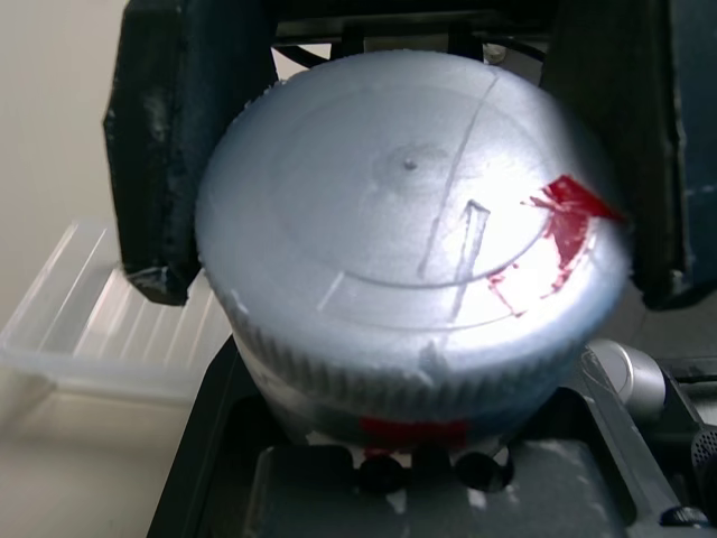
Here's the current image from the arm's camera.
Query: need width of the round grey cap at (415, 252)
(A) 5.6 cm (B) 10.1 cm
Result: A
